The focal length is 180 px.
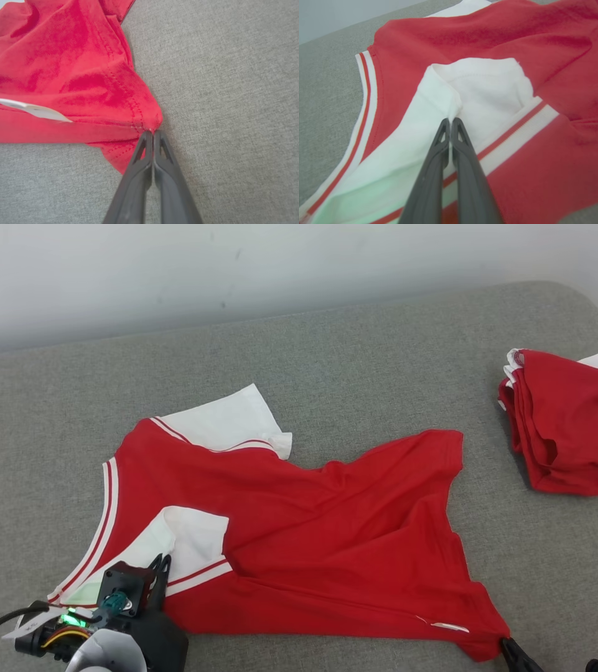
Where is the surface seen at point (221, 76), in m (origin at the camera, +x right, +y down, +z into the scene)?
(0.049, -0.024, 0.120)

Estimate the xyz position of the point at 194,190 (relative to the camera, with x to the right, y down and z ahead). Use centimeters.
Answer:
(2.7, 4.7, 10.1)

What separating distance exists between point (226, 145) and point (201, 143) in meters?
0.014

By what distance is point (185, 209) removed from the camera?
0.057 meters

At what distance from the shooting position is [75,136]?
14.3 cm

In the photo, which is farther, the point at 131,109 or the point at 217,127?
the point at 131,109

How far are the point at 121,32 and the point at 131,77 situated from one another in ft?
0.170

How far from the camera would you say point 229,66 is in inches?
4.77

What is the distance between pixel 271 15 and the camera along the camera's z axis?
127 millimetres

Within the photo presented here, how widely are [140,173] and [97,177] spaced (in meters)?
0.062

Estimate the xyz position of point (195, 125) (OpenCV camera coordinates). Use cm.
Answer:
(3.0, 0.8, 11.4)

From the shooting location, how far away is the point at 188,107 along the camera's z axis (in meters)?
0.120

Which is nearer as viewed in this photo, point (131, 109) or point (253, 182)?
point (253, 182)

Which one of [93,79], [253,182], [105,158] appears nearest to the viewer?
[253,182]

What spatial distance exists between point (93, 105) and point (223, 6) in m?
0.129

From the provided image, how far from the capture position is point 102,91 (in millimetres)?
147

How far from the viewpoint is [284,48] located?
4.42 inches

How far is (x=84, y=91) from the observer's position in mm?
151

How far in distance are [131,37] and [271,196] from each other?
16.1 centimetres

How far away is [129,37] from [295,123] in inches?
5.75

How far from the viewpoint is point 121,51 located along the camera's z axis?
0.159 metres

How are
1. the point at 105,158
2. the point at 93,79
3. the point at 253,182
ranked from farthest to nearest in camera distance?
the point at 93,79
the point at 105,158
the point at 253,182

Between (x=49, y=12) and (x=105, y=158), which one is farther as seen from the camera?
(x=49, y=12)
